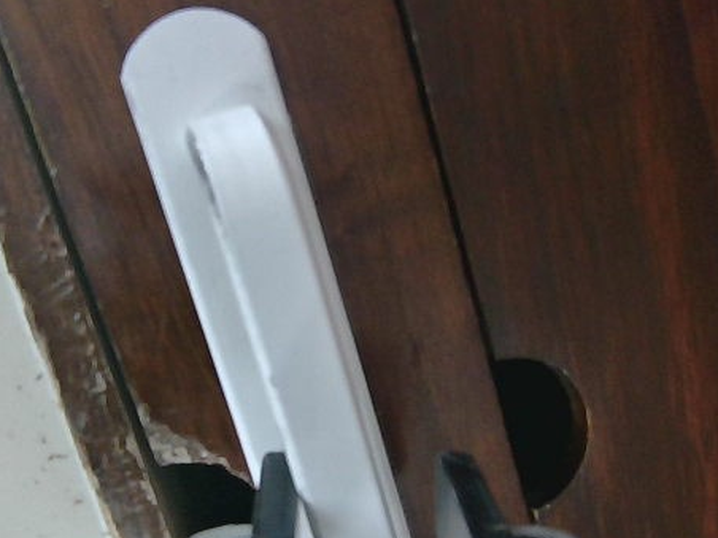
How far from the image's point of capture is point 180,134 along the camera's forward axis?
148mm

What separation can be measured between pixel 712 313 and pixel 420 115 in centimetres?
8.7

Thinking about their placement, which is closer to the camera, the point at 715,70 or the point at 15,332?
the point at 15,332

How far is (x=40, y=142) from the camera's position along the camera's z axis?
0.147 meters

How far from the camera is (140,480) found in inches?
6.22

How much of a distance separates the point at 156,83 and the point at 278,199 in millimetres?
35

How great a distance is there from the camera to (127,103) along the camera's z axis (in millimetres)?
149

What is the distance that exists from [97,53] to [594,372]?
13.2cm

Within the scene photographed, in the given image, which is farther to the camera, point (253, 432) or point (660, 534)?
point (660, 534)

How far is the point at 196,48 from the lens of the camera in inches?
5.82

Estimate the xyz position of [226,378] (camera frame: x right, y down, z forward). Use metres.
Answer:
(-0.028, 0.023, 0.155)

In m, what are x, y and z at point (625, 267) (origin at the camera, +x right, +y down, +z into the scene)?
(0.062, 0.000, 0.178)

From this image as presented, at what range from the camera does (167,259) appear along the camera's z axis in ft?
0.507

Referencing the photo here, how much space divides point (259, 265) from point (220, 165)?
2.0 centimetres

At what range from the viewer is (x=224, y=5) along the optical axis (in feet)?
0.499

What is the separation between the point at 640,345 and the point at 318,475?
0.289 feet

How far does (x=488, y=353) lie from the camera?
6.84 inches

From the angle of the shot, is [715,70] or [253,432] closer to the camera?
[253,432]

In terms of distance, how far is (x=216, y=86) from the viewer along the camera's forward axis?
0.488ft

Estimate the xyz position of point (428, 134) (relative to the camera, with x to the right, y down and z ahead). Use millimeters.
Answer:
(15, -29, 165)
